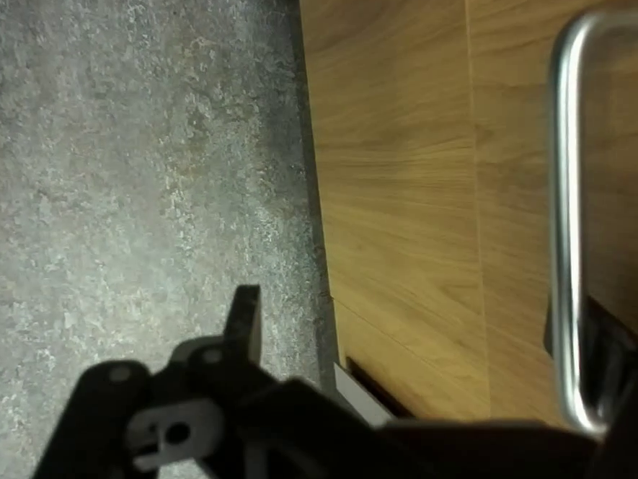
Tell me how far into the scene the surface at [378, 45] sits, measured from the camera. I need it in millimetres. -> It's 608 millimetres away.
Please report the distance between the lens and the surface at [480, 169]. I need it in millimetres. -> 474 millimetres from the camera.
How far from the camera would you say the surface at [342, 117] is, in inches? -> Its depth is about 29 inches.
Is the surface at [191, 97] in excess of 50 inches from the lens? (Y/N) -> N
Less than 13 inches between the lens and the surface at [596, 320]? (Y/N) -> Y
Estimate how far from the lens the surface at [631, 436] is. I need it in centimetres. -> Its depth is about 9 centimetres.
